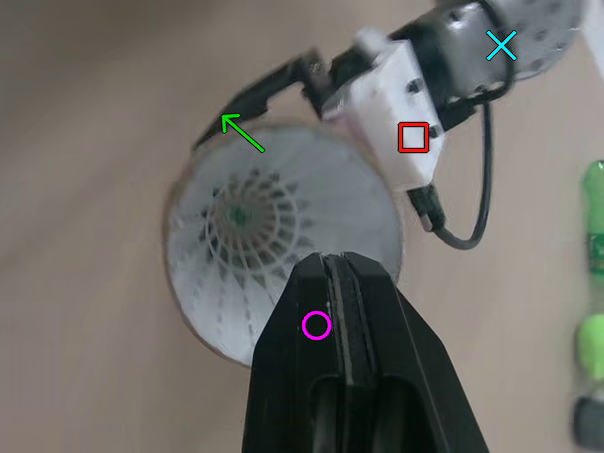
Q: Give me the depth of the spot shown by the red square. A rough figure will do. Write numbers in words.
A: fifteen centimetres
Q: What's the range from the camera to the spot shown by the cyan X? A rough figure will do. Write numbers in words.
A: nineteen centimetres
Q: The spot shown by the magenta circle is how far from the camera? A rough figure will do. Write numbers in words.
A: six centimetres
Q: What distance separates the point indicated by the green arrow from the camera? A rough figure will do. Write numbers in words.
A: nineteen centimetres
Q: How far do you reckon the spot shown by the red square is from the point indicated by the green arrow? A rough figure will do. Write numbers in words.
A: ten centimetres
